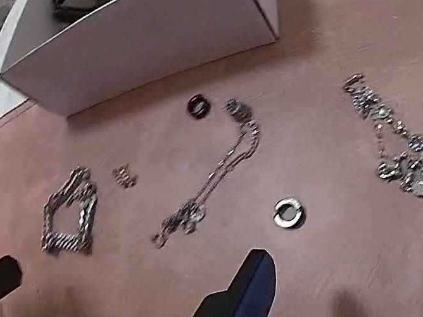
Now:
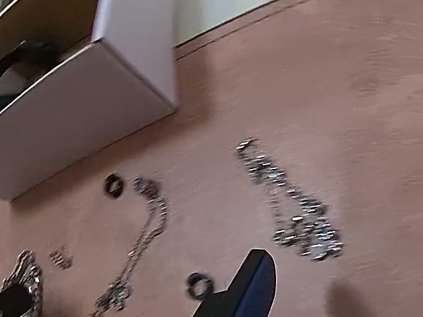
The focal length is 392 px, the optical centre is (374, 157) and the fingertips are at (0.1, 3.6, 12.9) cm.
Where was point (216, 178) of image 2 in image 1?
[317, 108]
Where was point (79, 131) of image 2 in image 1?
[169, 48]
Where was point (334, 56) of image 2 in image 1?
out of view
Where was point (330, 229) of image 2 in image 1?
out of view
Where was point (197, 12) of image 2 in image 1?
out of view
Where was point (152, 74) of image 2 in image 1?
[262, 0]
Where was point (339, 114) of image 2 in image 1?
out of view
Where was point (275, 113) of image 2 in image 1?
[383, 54]
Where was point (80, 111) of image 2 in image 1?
[178, 24]
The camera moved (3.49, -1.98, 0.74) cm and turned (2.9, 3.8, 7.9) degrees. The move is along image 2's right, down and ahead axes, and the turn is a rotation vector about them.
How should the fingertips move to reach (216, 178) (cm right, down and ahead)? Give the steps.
Same point in image 1: (317, 108)
Lens distortion: too large to triangulate
Estimated depth ≈ 17.9 cm
Right of the camera ≈ -7.6 cm
Down from the camera ≈ 1.0 cm
From the fingertips = (right, down, depth) - fingertips = (-7.6, 1.0, 17.9) - (0.1, 3.6, 12.9) = (-7.7, -2.6, 5.0) cm
Between the fingers? no
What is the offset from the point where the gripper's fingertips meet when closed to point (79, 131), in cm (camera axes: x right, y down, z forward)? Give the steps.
Same point in image 1: (169, 48)
Lens distortion: too large to triangulate
Estimated depth ≈ 17.3 cm
Right of the camera ≈ -16.5 cm
Down from the camera ≈ -1.4 cm
From the fingertips = (right, down, depth) - fingertips = (-16.5, -1.4, 17.3) - (0.1, 3.6, 12.9) = (-16.6, -5.0, 4.4) cm
Between the fingers? no
